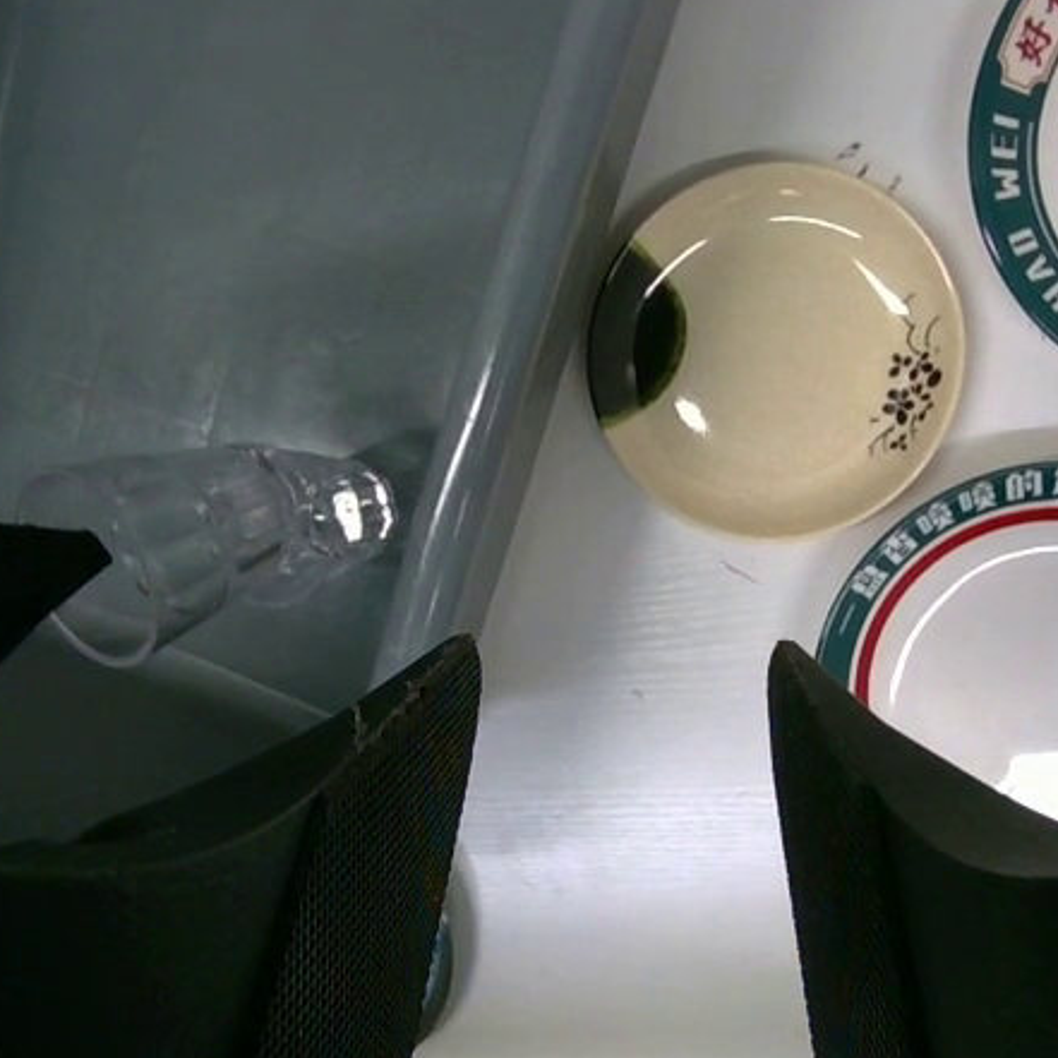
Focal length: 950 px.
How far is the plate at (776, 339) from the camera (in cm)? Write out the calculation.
Actual span ≈ 15.2 cm
Opposite edges: (588, 349), (963, 349)
Span in the image = 963 − 588 = 375 px
Depth = focal length × actual span / span in the image = 950 × 15.2 / 375 = 38.5 cm
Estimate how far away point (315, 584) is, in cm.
44.2
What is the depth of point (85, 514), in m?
0.317
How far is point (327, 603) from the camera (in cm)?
44.4
